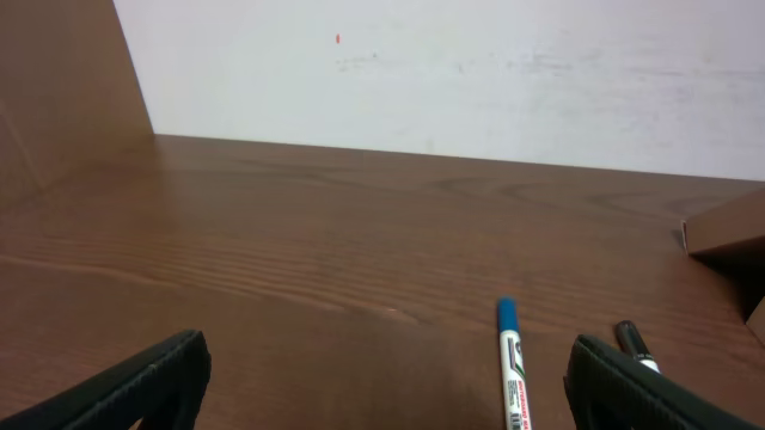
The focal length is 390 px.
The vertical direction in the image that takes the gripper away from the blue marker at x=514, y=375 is up.
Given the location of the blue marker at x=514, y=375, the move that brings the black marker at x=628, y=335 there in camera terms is 4.0 in left, 0.6 in down and 1.5 in back.
